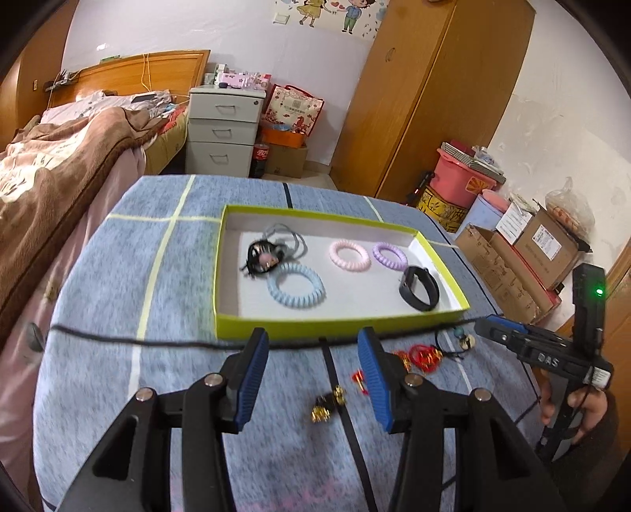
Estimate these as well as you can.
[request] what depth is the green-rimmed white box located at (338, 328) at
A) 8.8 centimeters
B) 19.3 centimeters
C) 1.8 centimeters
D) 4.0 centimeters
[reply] B
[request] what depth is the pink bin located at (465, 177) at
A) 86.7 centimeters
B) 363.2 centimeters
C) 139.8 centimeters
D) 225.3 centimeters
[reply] A
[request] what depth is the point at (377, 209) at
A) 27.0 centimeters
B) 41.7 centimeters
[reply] B
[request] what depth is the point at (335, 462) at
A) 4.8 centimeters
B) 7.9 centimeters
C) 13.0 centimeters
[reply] C
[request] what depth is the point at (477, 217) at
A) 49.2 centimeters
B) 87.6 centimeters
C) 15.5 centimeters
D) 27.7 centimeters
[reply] B
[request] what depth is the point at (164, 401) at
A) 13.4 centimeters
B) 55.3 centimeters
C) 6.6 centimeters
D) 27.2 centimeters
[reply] C
